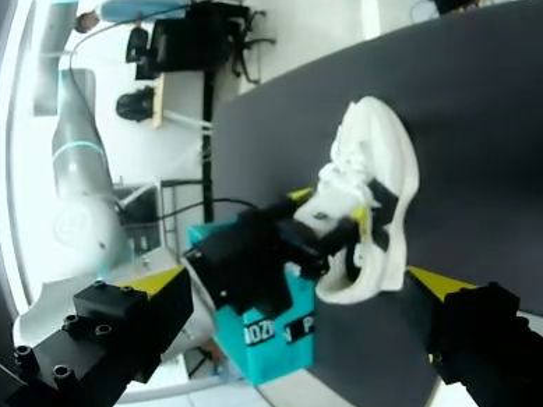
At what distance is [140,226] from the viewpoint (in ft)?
8.856

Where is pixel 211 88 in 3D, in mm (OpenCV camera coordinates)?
(-732, -1336, 3248)

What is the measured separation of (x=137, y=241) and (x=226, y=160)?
217.7cm

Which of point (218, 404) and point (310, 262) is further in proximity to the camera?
point (218, 404)

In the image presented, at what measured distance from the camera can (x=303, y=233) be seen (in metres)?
0.293

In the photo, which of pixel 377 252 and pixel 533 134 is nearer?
pixel 533 134

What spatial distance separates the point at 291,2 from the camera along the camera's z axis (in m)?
1.821

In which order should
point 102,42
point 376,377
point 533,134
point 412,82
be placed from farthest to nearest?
point 102,42, point 376,377, point 412,82, point 533,134

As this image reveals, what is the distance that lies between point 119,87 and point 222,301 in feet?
10.634

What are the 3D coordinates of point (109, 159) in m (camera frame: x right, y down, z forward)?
(-1.751, -0.411, 2.812)

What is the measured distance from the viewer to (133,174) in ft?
9.696

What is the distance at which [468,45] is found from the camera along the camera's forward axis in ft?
0.848

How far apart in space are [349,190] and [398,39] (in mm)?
235

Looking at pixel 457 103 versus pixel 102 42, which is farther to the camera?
pixel 102 42

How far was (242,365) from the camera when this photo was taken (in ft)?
2.039

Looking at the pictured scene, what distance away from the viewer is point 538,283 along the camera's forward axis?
0.717 feet

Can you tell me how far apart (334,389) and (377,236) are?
433 millimetres

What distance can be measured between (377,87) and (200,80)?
3200 mm

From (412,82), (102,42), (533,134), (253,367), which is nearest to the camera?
(533,134)

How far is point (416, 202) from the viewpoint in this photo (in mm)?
366

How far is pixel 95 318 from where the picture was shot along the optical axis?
74 mm

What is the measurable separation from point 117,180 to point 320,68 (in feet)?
9.679

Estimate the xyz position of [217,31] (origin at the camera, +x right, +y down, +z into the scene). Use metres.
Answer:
(-0.456, -1.321, 1.990)
